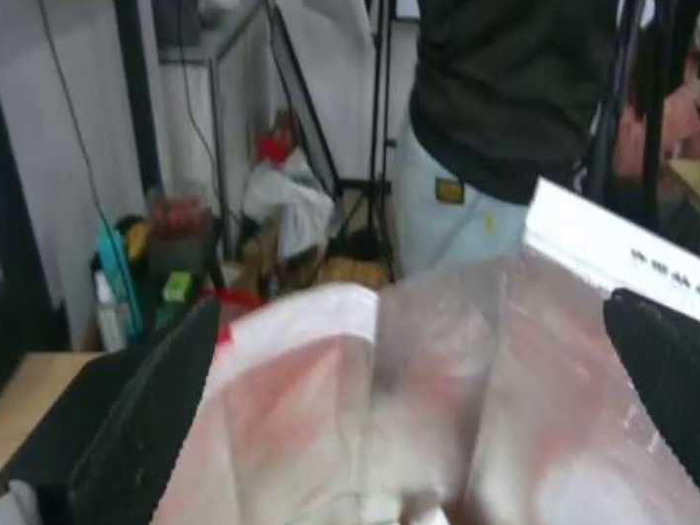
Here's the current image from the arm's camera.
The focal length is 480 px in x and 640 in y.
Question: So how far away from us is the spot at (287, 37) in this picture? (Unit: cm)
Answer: The camera is 241.7 cm from the spot at (287, 37).

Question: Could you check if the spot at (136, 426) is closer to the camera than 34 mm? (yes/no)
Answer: no

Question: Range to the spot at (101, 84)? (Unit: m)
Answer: Approximately 1.060 m.

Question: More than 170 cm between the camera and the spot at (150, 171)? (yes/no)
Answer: no

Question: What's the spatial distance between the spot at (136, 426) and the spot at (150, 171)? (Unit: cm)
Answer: Estimated: 128.7 cm.

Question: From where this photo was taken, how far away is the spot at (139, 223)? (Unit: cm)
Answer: Somewhere near 117.0 cm.

